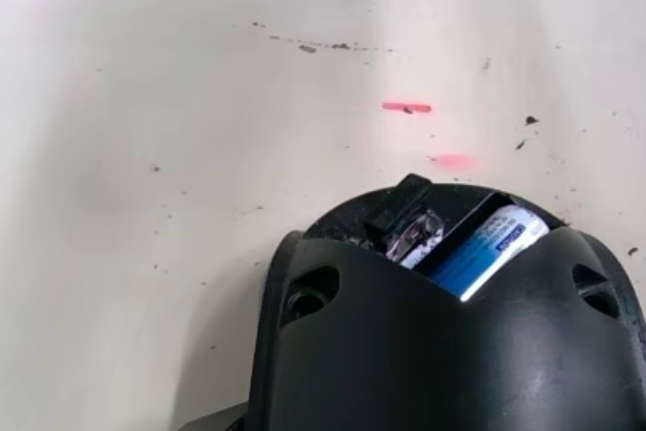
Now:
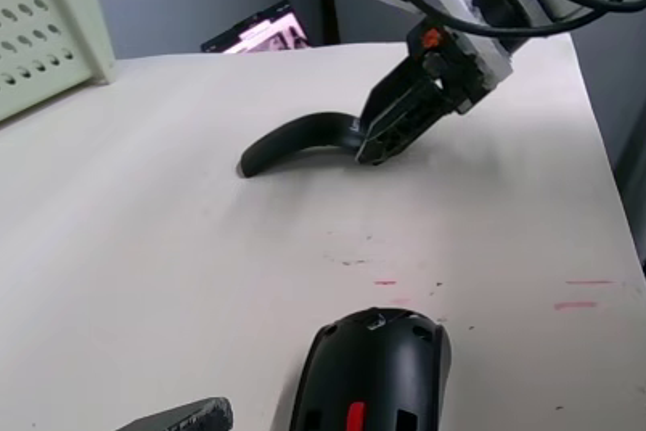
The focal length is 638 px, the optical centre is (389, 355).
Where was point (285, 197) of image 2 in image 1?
out of view
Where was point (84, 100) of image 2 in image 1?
out of view
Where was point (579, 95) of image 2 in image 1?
out of view
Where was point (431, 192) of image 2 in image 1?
out of view
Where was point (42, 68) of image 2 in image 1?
out of view
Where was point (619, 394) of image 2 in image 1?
out of view
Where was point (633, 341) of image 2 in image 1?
out of view
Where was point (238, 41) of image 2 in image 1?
out of view
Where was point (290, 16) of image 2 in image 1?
out of view
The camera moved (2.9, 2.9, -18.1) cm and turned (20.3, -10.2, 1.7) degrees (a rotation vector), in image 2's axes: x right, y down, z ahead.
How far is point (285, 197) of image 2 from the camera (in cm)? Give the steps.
In image 1: out of view, so can't triangulate
Depth: about 43.5 cm
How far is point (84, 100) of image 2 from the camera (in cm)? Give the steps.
In image 1: out of view, so can't triangulate
Depth: about 67.0 cm
